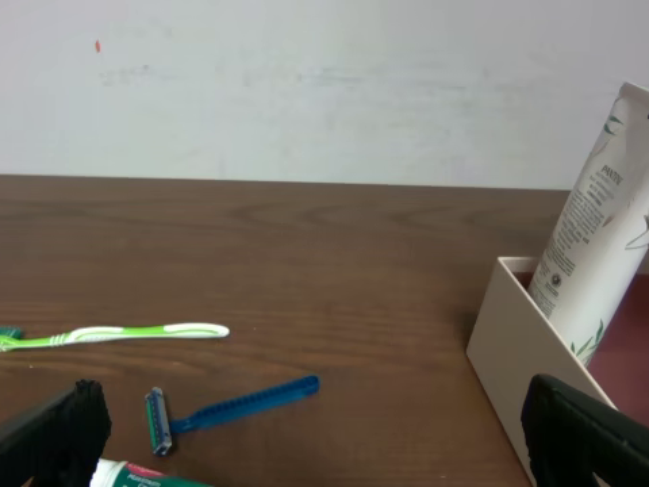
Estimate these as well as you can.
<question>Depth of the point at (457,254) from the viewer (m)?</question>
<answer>about 0.49 m</answer>
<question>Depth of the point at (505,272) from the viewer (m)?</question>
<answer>about 0.30 m</answer>
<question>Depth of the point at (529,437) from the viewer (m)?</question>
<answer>about 0.09 m</answer>
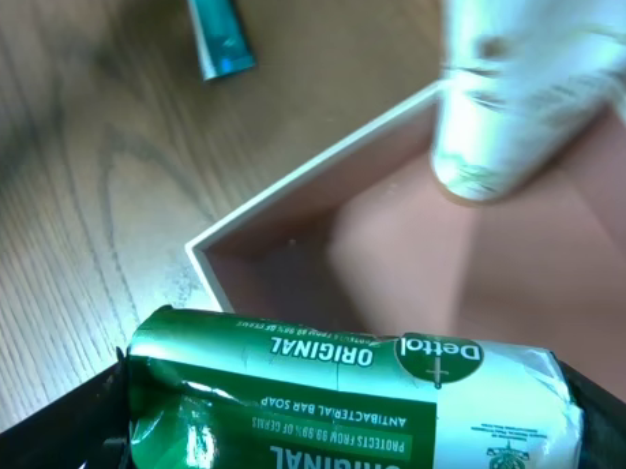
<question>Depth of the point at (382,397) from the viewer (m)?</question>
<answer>about 0.07 m</answer>
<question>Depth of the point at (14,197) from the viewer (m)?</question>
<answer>about 0.32 m</answer>
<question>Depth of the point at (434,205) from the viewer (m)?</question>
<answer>about 0.27 m</answer>
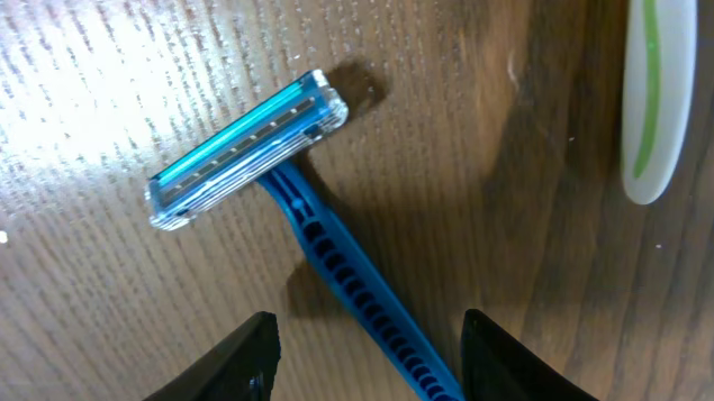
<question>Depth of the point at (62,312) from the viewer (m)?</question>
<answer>about 0.10 m</answer>
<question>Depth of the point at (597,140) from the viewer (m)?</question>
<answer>about 0.09 m</answer>
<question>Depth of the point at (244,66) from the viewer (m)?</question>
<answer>about 0.08 m</answer>
